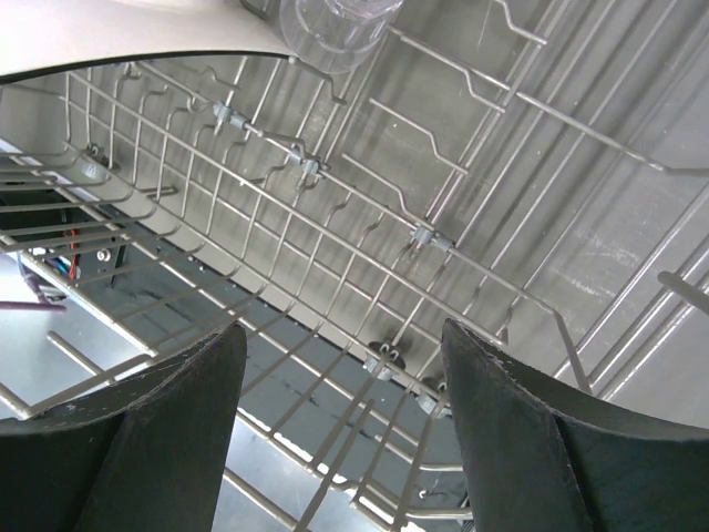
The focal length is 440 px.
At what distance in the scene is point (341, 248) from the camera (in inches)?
14.45

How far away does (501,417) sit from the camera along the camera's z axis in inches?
3.59

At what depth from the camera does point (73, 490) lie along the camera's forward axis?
0.185ft

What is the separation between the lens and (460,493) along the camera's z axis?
373 mm

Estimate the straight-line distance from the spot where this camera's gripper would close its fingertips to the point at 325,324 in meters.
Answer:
0.24

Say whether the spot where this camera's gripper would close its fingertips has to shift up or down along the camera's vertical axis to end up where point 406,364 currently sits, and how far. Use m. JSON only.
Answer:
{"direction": "down", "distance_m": 0.059}

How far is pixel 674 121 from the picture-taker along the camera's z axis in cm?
27.5

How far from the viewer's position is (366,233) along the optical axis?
334mm

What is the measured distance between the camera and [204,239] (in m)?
0.40

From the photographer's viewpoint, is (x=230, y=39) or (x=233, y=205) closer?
(x=230, y=39)

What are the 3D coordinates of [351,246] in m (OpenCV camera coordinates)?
(-0.002, -0.016, 0.302)

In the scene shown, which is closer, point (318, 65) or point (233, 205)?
point (318, 65)

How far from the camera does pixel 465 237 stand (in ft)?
1.10

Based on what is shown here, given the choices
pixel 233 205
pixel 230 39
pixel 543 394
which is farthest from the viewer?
pixel 233 205

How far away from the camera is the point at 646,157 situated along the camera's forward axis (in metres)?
0.28

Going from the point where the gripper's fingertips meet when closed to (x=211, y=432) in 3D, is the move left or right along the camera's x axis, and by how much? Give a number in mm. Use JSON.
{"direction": "left", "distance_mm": 33}

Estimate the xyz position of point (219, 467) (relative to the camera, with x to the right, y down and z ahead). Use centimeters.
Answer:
(-3.7, 5.4, 11.8)

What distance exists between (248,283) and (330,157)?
0.14 metres

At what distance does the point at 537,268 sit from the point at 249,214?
24.5 centimetres

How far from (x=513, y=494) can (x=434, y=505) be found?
34.1 cm

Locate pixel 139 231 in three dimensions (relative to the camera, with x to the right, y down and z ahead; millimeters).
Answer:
(-221, -40, 443)

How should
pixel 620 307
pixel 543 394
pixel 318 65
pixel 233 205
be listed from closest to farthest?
pixel 543 394
pixel 318 65
pixel 620 307
pixel 233 205

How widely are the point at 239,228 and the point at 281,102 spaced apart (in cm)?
11.7

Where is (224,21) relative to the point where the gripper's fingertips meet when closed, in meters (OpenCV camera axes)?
(-0.066, -0.153, 0.081)

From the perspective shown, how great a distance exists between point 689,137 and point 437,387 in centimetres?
24.2

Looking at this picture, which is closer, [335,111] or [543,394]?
[543,394]

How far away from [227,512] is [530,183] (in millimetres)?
448
